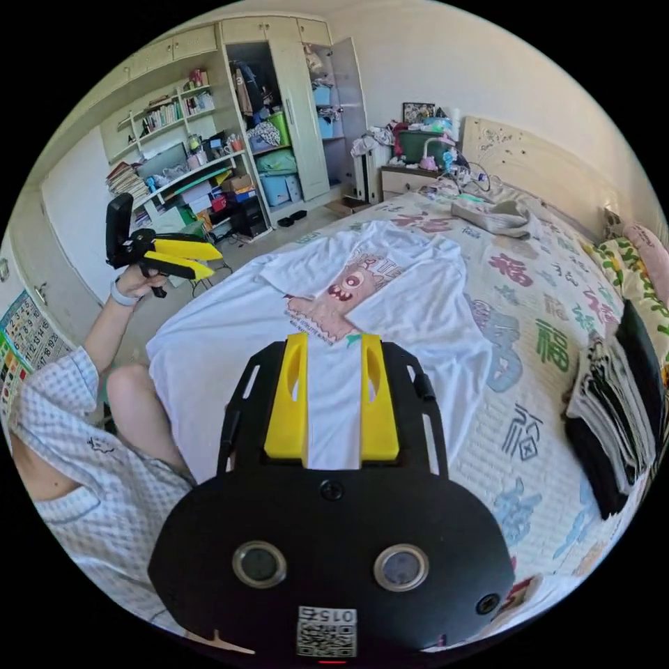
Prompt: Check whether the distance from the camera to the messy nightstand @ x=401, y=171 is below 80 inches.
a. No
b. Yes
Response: b. Yes

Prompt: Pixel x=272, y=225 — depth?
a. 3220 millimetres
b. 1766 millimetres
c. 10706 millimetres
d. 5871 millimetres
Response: b. 1766 millimetres

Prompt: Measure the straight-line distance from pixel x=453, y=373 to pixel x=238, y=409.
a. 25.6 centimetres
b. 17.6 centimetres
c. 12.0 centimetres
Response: a. 25.6 centimetres

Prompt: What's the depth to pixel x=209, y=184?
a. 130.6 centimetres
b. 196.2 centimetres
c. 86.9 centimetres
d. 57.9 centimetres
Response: a. 130.6 centimetres

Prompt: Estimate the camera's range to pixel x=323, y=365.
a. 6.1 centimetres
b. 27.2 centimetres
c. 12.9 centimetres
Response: b. 27.2 centimetres

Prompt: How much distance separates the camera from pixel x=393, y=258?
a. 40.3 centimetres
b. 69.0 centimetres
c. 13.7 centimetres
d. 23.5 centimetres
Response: a. 40.3 centimetres

